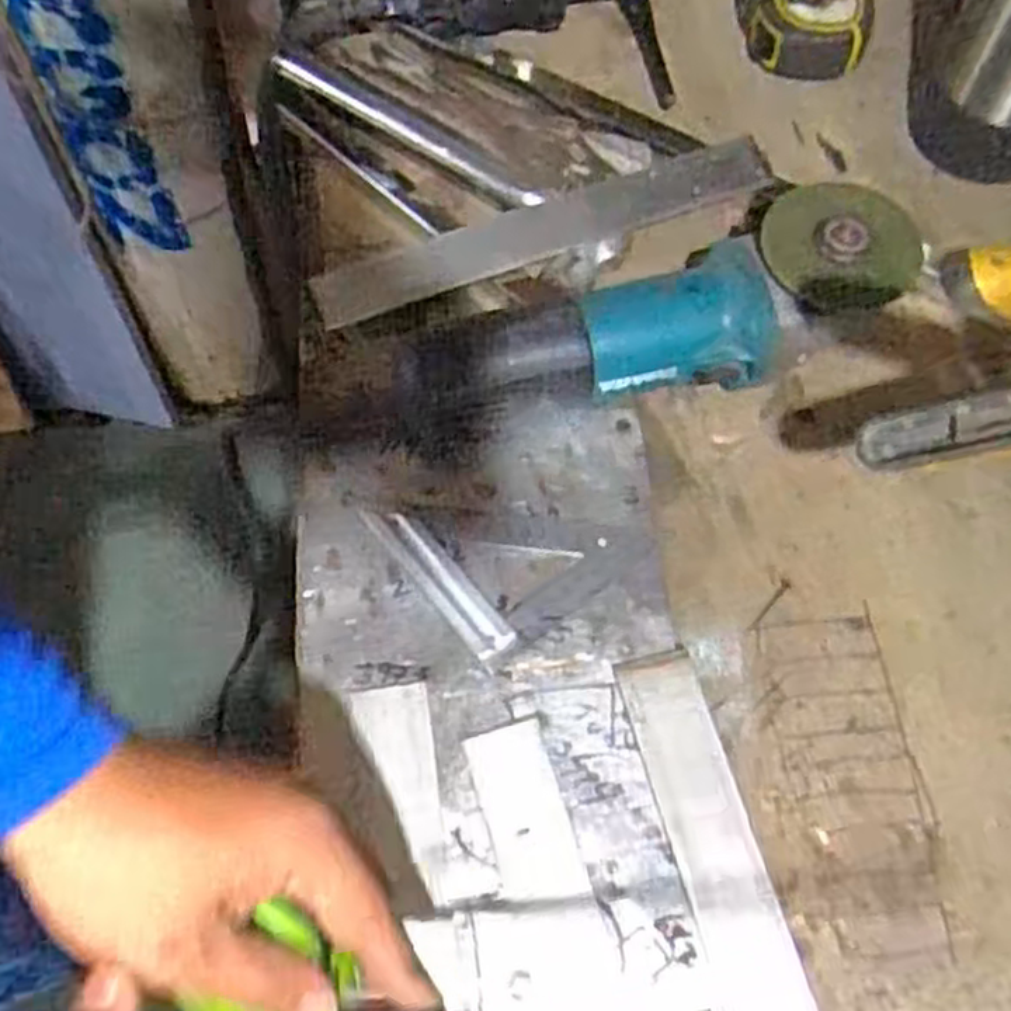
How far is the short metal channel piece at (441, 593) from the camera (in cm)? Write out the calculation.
Endpoints: (368, 509), (497, 658)
Actual size ≈ 10.4 cm
Size in the image = √((497 − 368)² + (658 − 509)²) = 197 px
Focal length ≈ 1020 px
Distance = focal length × actual size / size in the image = 1020 × 10.4 / 197 = 53.8 cm
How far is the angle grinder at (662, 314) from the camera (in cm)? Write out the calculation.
Endpoints: (413, 406), (907, 213)
Actual size ≈ 29.0 cm
Size in the image = √((907 − 413)² + (406 − 213)²) = 530 px
Distance = focal length × actual size / size in the image = 1020 × 29.0 / 530 = 55.8 cm
